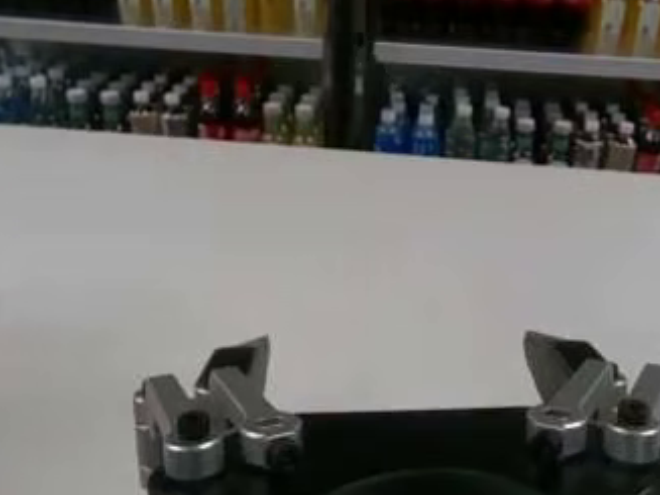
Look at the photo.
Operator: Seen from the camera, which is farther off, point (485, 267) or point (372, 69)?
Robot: Point (372, 69)
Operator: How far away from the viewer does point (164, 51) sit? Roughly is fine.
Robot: About 1.7 meters
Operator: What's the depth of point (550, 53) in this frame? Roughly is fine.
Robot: About 1.3 meters
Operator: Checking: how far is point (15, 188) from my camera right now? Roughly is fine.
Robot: About 0.6 meters
